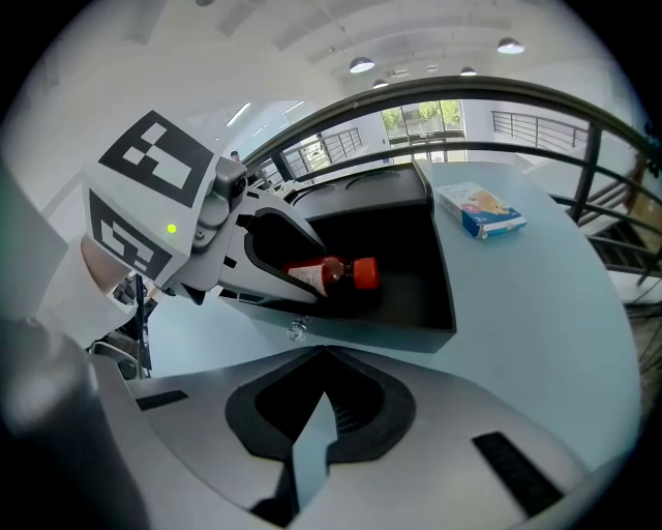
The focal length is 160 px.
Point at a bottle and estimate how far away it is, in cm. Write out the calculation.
Position in the image: (329, 274)
Opposite edges: (327, 257), (334, 295)
Size in pixels = sqrt((334 - 327)^2 + (295 - 257)^2) = 39 px
Real size ≈ 3.8 cm
Depth = focal length * real size / size in pixels = 160 * 3.8 / 39 = 15.6 cm
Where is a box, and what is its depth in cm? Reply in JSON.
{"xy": [468, 205], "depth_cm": 17.6}
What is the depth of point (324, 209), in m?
0.200
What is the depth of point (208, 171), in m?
0.071
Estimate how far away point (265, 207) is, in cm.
13.7
